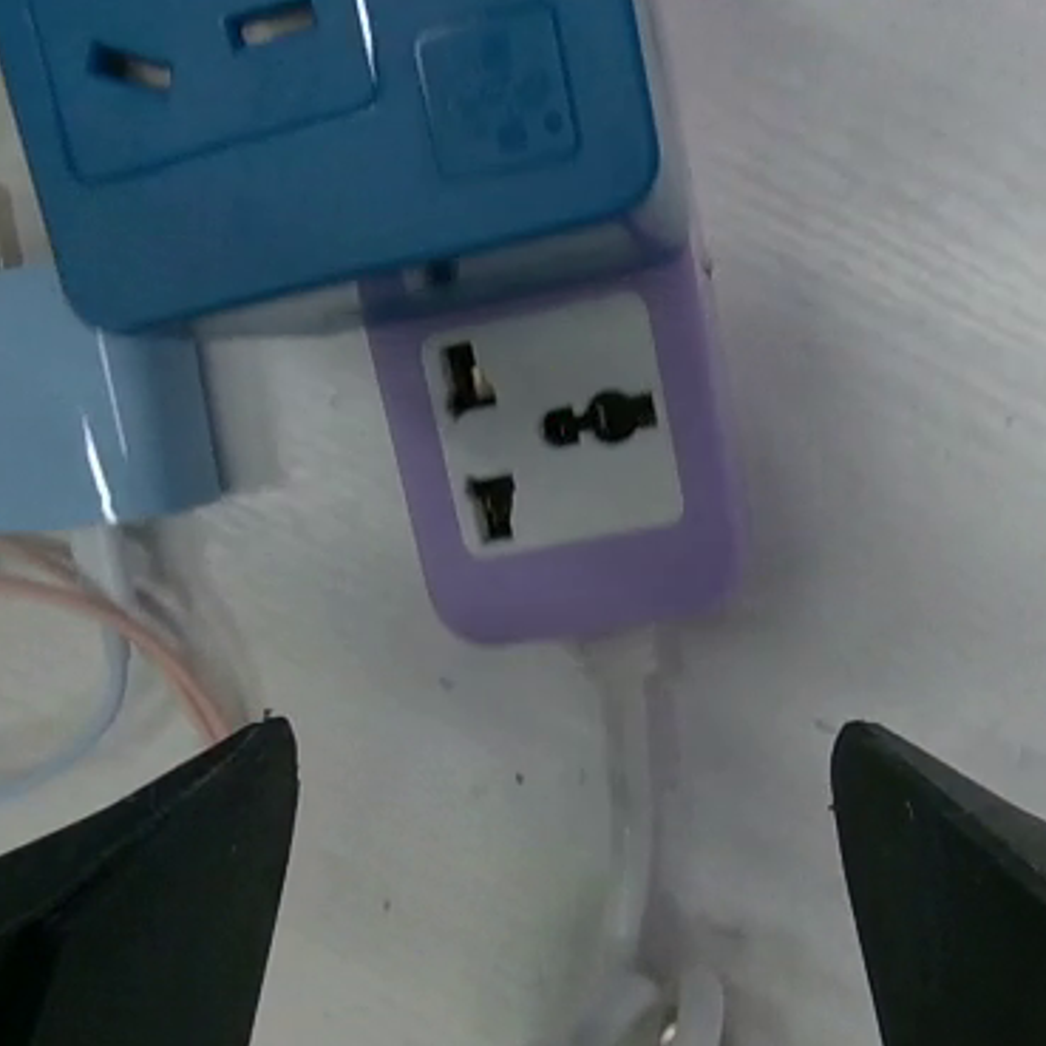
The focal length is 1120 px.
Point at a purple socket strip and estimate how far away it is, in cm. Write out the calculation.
Pixel: (565, 471)
Edges: (408, 499), (720, 425)
Span in pixels = √((720 − 408)² + (499 − 425)²) = 321 px
Real span ≈ 4.7 cm
Depth = focal length × real span ÷ span in pixels = 1120 × 4.7 ÷ 321 = 16.4 cm
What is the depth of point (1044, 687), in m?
0.189
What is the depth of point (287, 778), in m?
0.148
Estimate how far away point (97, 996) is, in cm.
8.9
